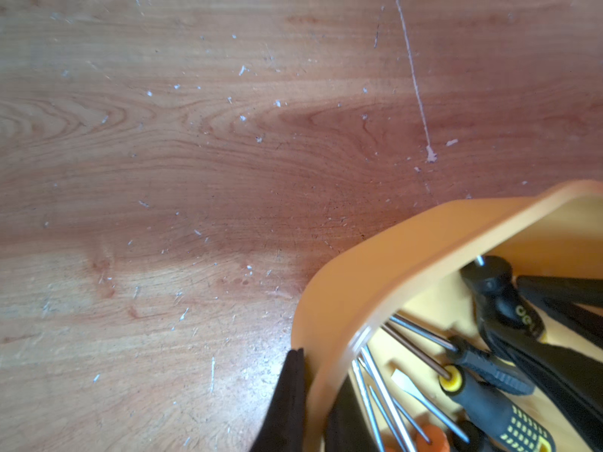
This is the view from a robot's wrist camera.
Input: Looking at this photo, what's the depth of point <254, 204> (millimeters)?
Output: roughly 180 mm
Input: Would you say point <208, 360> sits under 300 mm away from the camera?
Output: yep
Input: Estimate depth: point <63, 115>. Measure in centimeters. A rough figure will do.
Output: roughly 17 cm
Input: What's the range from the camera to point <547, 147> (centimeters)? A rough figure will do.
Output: roughly 20 cm
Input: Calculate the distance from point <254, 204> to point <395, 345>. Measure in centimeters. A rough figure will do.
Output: roughly 13 cm
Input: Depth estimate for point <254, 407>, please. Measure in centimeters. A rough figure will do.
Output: roughly 18 cm
